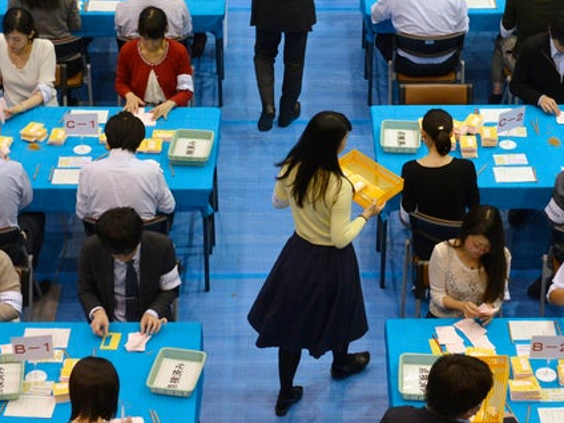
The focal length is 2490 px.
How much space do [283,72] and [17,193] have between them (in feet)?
14.9

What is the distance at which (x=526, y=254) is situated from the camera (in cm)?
1497

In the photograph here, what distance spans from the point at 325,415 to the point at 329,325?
112 centimetres

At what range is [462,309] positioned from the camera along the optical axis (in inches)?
457

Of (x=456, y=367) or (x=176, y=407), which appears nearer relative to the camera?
(x=456, y=367)

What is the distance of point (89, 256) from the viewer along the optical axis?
38.4 feet

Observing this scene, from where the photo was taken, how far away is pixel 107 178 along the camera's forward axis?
12575 mm

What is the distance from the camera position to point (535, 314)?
1414 centimetres

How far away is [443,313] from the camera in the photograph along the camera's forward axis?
11969 millimetres

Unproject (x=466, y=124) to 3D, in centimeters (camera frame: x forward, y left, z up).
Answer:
(1420, -105, 50)

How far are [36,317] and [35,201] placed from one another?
0.88 meters

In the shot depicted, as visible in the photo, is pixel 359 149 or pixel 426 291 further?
pixel 359 149

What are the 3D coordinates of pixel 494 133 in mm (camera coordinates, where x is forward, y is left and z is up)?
(14008, -1196, 439)

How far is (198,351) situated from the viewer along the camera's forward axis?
36.4 feet

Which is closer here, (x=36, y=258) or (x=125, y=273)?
(x=125, y=273)

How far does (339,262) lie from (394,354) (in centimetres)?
59

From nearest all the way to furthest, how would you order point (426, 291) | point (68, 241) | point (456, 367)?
1. point (456, 367)
2. point (426, 291)
3. point (68, 241)

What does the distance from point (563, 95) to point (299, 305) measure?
370cm

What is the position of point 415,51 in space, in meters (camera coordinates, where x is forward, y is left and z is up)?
(15.87, -0.85, 1.02)

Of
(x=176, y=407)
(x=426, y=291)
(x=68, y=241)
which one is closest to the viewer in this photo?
(x=176, y=407)

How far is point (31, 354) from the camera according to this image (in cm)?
1112

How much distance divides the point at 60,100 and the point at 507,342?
18.6ft

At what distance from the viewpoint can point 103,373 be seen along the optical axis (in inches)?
381
